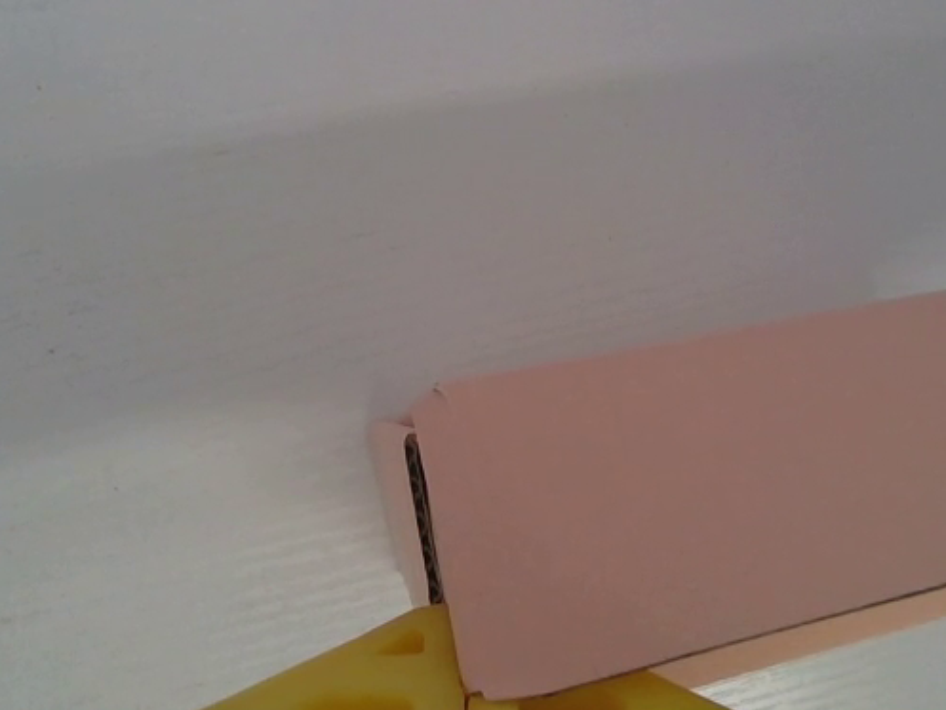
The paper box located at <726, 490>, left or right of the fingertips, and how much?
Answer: Just about 31 mm right.
